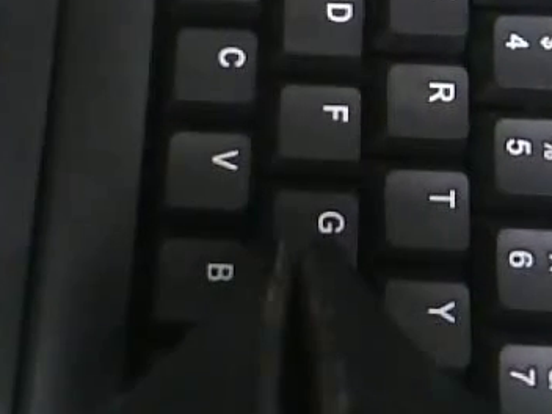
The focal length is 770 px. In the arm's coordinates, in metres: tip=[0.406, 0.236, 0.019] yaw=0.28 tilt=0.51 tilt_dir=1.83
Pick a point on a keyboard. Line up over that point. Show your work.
Keyboard: pixel (402, 18)
Spot straight below the gripper: (291, 328)
Offset right in the picture ≈ 0.019 m
Offset up in the picture ≈ 0.055 m
Picture right, in the arm's axes = (cos(yaw), sin(yaw)) = (cos(0.28), sin(0.28)) = (0.961, 0.276)
Picture up, in the arm's axes = (-sin(yaw), cos(yaw)) = (-0.276, 0.961)
Move = offset right × picture right + offset up × picture up = 0.019 × (0.961, 0.276) + 0.055 × (-0.276, 0.961) = (0.003, 0.058) m
Goal = tip + move = (0.406, 0.236) + (0.003, 0.058) = (0.409, 0.294) m
Length of the move = √(0.003² + 0.058²) = 0.058 m
Lined up to begin with (within 0.02 m)? 0.058 ≥ 0.02, so no
